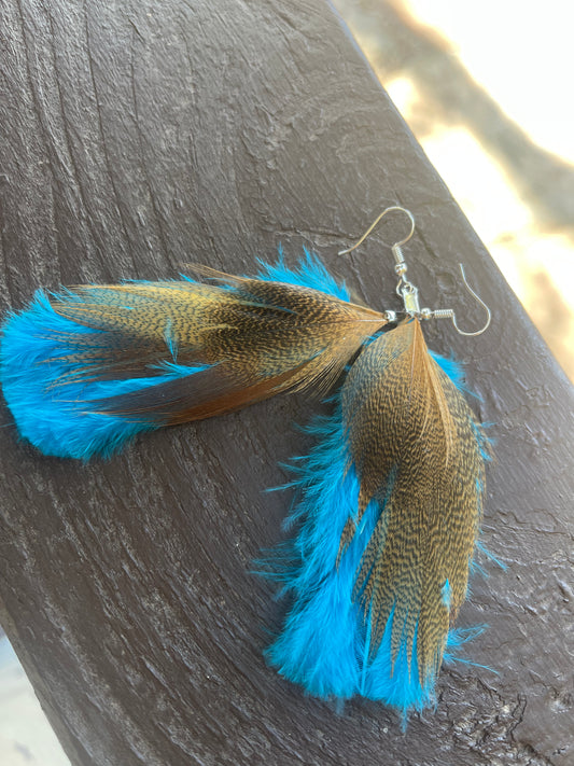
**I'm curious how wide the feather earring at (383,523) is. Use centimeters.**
I'd say 3.7 cm.

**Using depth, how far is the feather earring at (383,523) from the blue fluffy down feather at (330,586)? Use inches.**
roughly 0.7 in

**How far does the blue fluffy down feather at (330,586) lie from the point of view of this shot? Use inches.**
About 7.1 in.

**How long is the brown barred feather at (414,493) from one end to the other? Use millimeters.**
It's 75 mm long.

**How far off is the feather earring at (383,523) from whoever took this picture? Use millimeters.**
Close to 182 mm.

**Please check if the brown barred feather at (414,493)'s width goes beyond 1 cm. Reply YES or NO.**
YES

